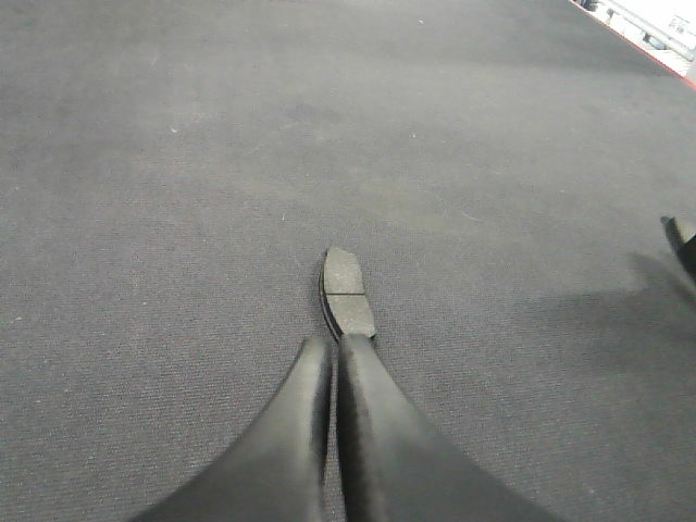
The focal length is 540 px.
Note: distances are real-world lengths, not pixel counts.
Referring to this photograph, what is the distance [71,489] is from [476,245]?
0.381 metres

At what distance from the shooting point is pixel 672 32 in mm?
1063

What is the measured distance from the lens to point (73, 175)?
1.613ft

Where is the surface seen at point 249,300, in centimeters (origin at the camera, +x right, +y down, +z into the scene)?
(-6.6, 5.0, 41.8)

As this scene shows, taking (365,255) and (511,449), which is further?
(365,255)

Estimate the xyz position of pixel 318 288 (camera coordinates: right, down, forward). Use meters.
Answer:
(-0.013, 0.043, 0.439)

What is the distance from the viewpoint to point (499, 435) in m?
0.370

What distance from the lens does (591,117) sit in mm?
784

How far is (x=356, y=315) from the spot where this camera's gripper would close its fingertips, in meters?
0.290

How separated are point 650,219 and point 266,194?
430 millimetres

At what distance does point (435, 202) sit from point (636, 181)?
0.947 feet

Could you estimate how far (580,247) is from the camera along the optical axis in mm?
544

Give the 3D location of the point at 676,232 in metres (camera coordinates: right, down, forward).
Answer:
(0.323, -0.004, 0.509)

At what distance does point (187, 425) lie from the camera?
1.098 ft

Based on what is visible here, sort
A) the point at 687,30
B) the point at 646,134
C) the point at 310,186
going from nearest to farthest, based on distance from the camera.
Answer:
the point at 310,186
the point at 646,134
the point at 687,30

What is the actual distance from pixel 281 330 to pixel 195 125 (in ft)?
0.956

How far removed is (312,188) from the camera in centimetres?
54.1

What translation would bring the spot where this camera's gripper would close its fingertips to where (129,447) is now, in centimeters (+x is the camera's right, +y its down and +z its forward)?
(-12.1, 9.5, 19.9)

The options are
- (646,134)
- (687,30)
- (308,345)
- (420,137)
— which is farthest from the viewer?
(687,30)

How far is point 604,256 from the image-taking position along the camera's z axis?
54.0 centimetres

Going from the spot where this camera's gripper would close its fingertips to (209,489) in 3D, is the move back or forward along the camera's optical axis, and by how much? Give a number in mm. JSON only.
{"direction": "back", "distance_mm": 57}

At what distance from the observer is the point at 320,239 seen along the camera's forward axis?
1.592ft

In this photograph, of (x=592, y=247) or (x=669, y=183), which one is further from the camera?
(x=669, y=183)

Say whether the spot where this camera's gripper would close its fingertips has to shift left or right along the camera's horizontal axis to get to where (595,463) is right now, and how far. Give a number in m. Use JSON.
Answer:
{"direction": "right", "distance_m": 0.177}

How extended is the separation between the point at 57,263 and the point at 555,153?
57.6 cm

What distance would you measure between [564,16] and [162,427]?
1.184 m
